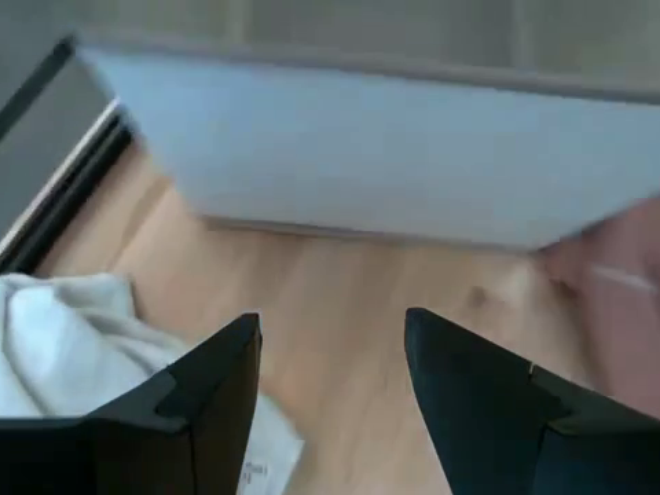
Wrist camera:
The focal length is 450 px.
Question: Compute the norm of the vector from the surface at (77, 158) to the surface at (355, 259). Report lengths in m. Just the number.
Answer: 0.258

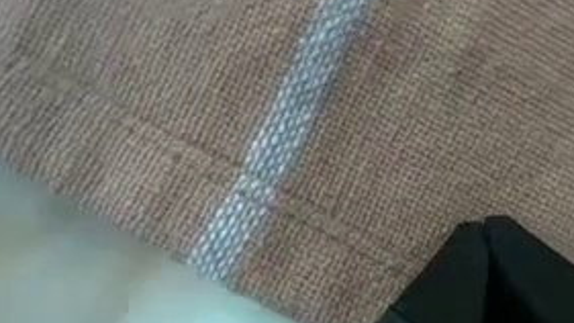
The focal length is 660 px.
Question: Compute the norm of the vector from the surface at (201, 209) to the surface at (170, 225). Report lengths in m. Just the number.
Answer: 0.006

